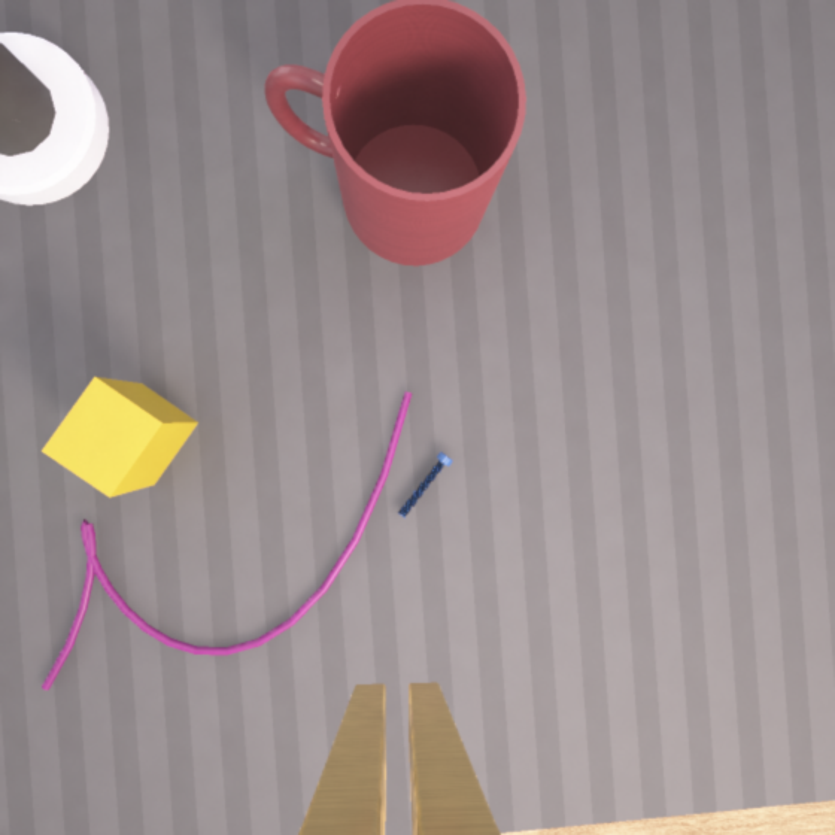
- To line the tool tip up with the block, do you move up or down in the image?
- Up
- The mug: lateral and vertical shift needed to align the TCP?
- Right by 1.0cm / up by 23.0cm
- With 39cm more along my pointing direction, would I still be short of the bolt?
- No
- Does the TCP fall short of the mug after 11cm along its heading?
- Yes
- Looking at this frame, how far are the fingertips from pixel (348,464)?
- 25.5cm
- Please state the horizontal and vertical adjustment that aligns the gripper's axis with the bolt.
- Right by 1.8cm / up by 1.9cm
